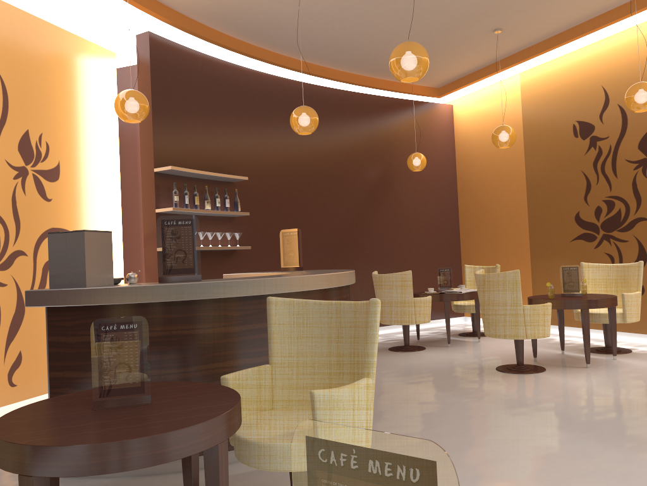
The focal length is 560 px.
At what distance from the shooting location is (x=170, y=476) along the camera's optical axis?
10.5ft

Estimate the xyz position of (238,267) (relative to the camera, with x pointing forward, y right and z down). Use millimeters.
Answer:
(7161, -1086, 319)

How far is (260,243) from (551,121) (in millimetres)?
4475

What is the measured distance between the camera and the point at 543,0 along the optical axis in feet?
20.8

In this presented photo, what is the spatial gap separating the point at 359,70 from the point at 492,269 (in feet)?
11.7

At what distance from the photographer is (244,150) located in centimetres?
735

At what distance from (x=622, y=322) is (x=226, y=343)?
4.78 metres

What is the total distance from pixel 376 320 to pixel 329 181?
6.08 metres

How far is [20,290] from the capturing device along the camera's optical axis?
17.5ft

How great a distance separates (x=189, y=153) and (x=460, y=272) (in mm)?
5271

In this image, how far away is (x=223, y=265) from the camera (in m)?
6.96

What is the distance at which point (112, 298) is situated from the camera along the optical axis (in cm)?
318

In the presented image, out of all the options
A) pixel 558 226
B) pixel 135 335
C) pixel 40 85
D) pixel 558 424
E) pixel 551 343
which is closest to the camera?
pixel 135 335

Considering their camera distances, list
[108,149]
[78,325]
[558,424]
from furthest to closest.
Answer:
[108,149] > [558,424] > [78,325]

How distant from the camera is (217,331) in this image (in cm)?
333

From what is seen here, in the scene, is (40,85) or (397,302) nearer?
(40,85)

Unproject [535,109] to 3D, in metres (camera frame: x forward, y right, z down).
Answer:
(8.24, 3.12, -1.96)

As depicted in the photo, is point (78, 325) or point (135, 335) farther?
point (78, 325)

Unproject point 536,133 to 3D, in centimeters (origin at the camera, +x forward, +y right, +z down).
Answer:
(824, 313, -161)

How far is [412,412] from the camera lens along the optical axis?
4.29m

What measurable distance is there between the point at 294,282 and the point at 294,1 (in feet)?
12.4

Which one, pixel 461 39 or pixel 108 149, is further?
pixel 461 39

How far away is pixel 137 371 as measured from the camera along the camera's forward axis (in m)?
2.14
